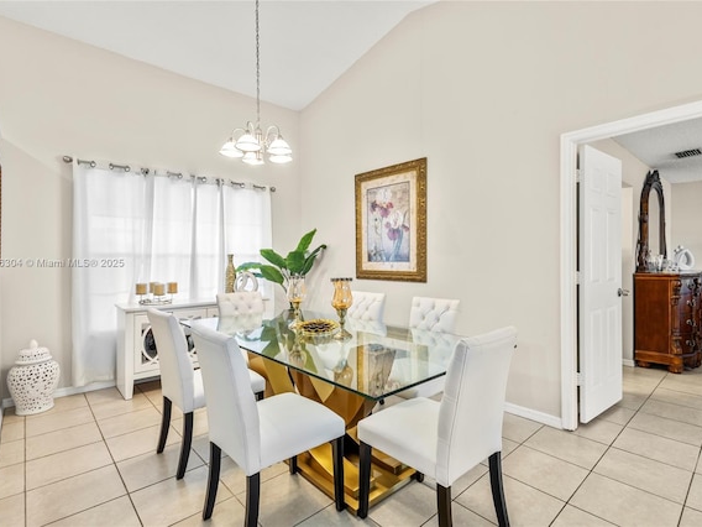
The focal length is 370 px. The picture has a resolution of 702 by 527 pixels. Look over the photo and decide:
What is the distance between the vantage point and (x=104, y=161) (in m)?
3.70

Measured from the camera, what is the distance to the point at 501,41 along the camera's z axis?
297cm

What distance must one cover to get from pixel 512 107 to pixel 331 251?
8.76ft

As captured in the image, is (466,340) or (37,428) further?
(37,428)

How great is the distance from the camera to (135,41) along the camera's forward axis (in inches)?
143

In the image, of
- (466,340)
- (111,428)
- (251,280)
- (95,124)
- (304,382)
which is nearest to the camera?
(466,340)

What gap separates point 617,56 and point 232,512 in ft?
11.6

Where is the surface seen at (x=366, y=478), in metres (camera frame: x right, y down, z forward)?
(0.08, 1.04, 1.79)

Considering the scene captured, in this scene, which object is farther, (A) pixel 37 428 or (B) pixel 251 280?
(B) pixel 251 280

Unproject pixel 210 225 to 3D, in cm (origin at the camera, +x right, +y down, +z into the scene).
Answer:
(-162, -44, 434)

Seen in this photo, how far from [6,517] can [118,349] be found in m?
1.92

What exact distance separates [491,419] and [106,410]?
3184 millimetres

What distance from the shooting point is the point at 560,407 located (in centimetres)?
273

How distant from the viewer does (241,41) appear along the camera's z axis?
12.3ft

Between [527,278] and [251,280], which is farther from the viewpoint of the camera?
[251,280]

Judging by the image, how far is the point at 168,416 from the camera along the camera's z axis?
2443mm

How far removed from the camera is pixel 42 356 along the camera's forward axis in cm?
322

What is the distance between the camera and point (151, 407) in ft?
10.7

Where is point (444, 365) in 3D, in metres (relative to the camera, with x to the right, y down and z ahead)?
(0.48, 0.53, 1.90)

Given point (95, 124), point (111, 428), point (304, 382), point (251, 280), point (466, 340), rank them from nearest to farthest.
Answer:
1. point (466, 340)
2. point (304, 382)
3. point (111, 428)
4. point (95, 124)
5. point (251, 280)

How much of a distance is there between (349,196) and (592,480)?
3517mm

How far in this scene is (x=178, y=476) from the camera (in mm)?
2176

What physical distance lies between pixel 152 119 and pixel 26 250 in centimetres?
173
